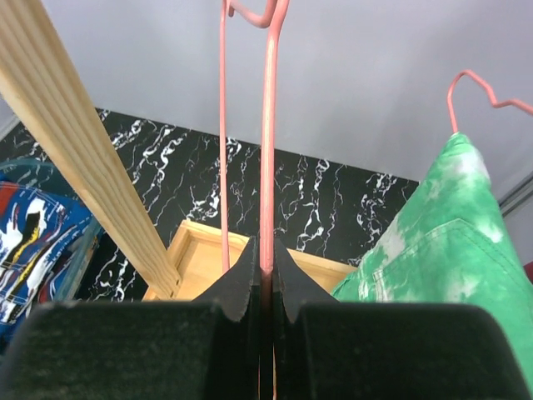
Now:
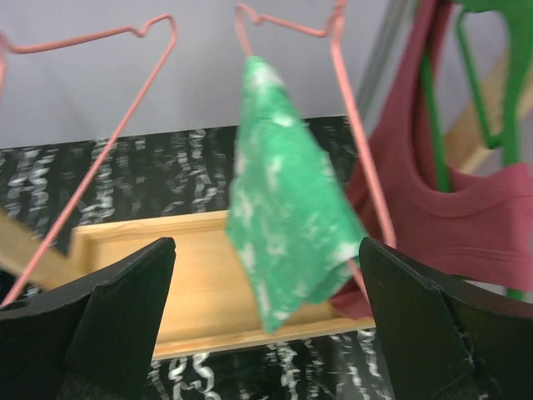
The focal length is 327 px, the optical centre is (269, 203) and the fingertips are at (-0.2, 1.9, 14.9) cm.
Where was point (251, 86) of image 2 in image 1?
[452, 170]
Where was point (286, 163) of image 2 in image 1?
[482, 290]
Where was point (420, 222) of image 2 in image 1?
out of view
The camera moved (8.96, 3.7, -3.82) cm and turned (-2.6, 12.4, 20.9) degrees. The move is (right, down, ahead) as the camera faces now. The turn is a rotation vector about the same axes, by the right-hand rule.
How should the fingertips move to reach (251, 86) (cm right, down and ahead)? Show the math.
In image 1: (452, 170)
Lens distortion: small
With the camera's turn undone = (452, 170) rotated by (2.6, -12.4, -20.9) degrees = (347, 112)
Shift in x = 347 - 251 = 96 px
Pixels from centre = 347 - 269 = 78 px
Depth = (focal length * move right - pixels from centre * move ahead) / shift = (327 * 8.96 - 78 * (-3.82)) / 96 = (2929.92 - (-297.96)) / 96 = 3227.88 / 96 = 33.6 cm
Right of the camera = (x - centre x) * depth / focal length = (251 - 269) * 33.6 / 327 = -1.8 cm
Down from the camera = (y - centre y) * depth / focal length = (86 - 203) * 33.6 / 327 = -12.0 cm
From the fingertips = (right, down, depth) - fingertips = (-1.8, -12.0, 33.6) - (-0.2, 1.9, 14.9) = (-1.6, -13.9, 18.7) cm
Between the fingers? no
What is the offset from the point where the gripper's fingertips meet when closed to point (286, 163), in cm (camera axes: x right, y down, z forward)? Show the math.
In image 1: (482, 290)
Lens distortion: small
With the camera's turn undone = (482, 290) rotated by (2.6, -12.4, -20.9) degrees = (405, 206)
Shift in x = 405 - 286 = 119 px
Pixels from centre = 405 - 269 = 136 px
Depth = (focal length * move right - pixels from centre * move ahead) / shift = (327 * 8.96 - 136 * (-3.82)) / 119 = (2929.92 - (-519.52)) / 119 = 3449.44 / 119 = 29.0 cm
Right of the camera = (x - centre x) * depth / focal length = (286 - 269) * 29.0 / 327 = 1.5 cm
Down from the camera = (y - centre y) * depth / focal length = (163 - 203) * 29.0 / 327 = -3.5 cm
From the fingertips = (right, down, depth) - fingertips = (1.5, -3.5, 29.0) - (-0.2, 1.9, 14.9) = (1.7, -5.4, 14.1) cm
Between the fingers? no
